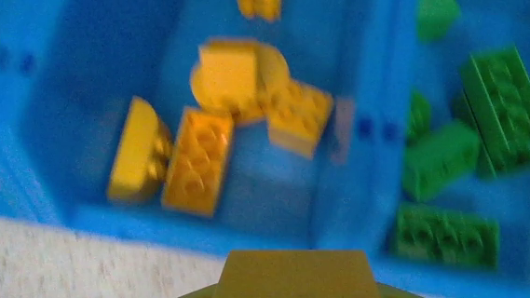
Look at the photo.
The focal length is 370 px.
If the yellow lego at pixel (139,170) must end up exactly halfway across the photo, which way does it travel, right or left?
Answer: right
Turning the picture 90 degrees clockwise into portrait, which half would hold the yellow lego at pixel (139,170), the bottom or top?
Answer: top
